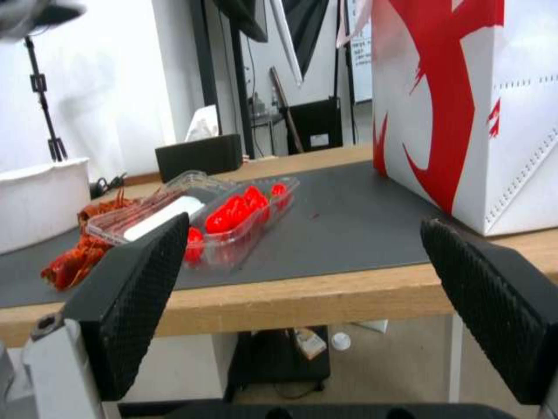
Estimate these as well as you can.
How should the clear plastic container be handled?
Grip gently and keep it level
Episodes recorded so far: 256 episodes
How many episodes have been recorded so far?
256 episodes
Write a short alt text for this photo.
A robot gripper's black fingers face a table holding food in a clear plastic container and a large printed package.
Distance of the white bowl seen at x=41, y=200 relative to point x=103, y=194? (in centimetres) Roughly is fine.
Approx. 37 centimetres.
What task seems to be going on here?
Handling or packing food
